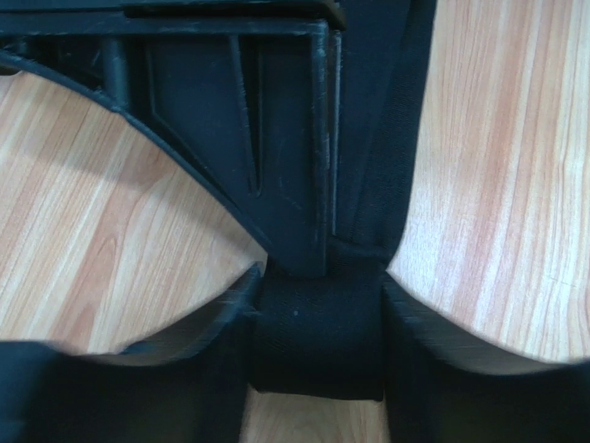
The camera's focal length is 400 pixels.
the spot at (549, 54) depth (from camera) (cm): 17.2
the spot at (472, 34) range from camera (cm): 17.6
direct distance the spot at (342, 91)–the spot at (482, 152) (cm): 6.4
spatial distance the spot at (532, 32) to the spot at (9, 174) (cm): 23.6
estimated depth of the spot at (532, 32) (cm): 17.5
